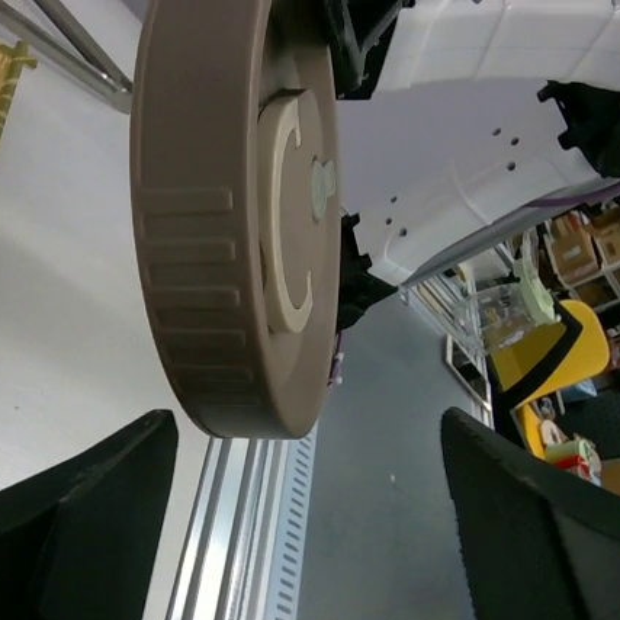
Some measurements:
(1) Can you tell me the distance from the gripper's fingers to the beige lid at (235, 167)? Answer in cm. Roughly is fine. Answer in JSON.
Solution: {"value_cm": 8}
